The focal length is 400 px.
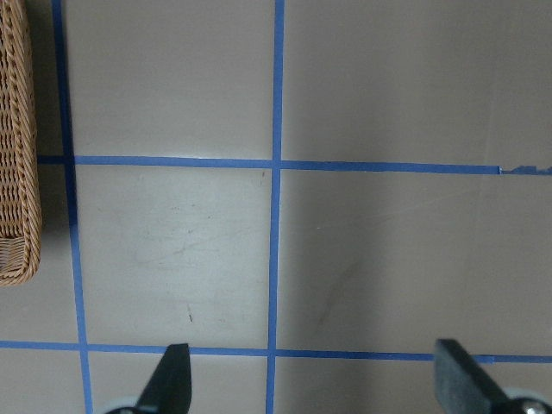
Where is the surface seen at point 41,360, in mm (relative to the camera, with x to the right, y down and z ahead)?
(-307, 199, 513)

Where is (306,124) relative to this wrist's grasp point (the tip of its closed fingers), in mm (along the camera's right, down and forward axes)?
(18, -150, 285)

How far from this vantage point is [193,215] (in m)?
0.469

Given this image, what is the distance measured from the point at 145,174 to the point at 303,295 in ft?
0.775

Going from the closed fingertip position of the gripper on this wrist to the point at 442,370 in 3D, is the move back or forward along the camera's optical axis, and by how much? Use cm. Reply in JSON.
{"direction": "back", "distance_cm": 2.3}

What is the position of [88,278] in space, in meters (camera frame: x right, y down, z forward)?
(-0.234, 0.088, 0.488)

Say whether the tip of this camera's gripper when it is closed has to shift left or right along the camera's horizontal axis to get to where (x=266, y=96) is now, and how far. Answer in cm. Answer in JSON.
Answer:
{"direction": "left", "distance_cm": 2.7}

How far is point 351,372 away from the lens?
1.671ft

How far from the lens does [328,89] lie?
0.437 metres

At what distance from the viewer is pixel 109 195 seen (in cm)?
46.6

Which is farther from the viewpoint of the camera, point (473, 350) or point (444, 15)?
point (473, 350)

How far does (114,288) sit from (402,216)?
0.359 meters

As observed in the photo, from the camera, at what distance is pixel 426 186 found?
45.8cm

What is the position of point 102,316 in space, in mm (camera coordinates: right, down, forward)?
(-222, 137, 498)

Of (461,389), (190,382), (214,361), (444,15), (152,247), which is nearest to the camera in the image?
(461,389)

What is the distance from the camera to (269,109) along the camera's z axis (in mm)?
443

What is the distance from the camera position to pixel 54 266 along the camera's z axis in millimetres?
486

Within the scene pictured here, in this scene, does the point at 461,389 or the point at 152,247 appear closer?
the point at 461,389

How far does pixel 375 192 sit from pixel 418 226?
0.066 metres

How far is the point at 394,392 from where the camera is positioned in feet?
1.688

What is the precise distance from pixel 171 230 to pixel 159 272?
5.6 cm

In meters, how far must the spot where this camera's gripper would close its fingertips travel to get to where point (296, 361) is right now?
0.374

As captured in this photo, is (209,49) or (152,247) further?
(152,247)

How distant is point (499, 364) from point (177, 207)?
1.468ft

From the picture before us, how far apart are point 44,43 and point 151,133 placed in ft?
0.482

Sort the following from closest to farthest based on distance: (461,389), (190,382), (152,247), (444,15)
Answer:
(461,389) < (190,382) < (444,15) < (152,247)

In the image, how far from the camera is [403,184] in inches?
18.02
